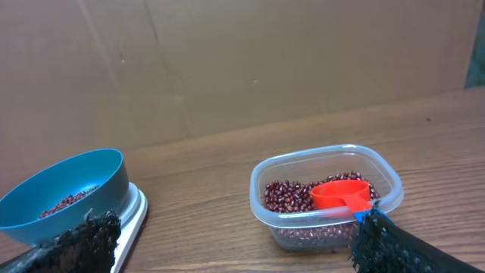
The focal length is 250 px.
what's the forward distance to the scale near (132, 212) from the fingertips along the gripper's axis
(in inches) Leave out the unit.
8.3
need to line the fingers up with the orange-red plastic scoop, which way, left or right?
right
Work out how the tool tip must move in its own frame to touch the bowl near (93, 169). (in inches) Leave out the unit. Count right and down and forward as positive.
-10.2, 6.3, 11.4
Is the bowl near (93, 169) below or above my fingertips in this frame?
above
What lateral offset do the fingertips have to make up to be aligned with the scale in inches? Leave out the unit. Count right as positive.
-6.4
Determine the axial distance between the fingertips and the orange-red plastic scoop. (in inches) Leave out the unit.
5.3
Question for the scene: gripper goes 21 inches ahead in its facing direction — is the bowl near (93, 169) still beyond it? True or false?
false
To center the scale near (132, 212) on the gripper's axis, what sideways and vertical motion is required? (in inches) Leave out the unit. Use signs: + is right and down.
-6.4, 7.3
